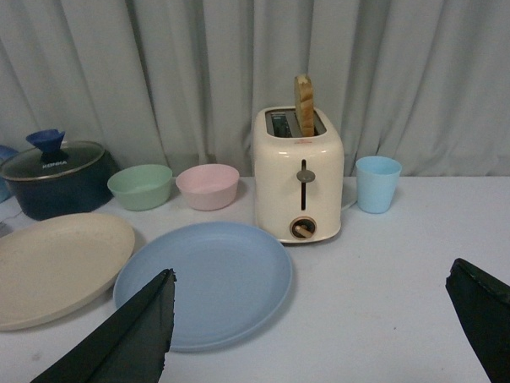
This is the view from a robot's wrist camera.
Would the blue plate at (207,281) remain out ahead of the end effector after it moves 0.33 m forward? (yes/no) No.
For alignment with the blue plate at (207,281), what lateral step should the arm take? 0.095 m left.
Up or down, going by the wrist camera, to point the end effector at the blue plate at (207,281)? Down.
